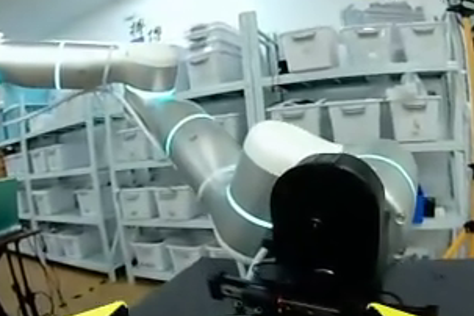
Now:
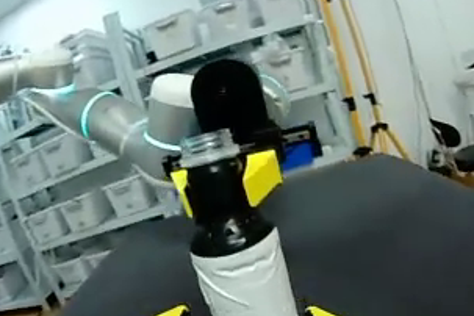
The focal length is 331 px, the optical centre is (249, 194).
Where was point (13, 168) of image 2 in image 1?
[118, 138]
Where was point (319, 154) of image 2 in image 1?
[431, 215]
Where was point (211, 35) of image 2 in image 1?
[350, 59]
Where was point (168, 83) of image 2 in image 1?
[265, 138]
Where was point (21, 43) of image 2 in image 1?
[153, 19]
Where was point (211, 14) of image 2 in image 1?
[353, 37]
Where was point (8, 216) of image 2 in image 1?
[102, 182]
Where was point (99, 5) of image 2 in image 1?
[238, 0]
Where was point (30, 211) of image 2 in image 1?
[125, 185]
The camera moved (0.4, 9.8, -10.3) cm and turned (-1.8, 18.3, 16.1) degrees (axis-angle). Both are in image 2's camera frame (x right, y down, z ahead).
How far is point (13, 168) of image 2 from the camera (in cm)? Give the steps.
In image 1: (118, 138)
Lens distortion: too large to triangulate
Estimated depth ≈ 189.6 cm
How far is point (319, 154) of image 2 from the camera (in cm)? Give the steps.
In image 1: (431, 215)
Lens distortion: too large to triangulate
Estimated depth ≈ 197.6 cm
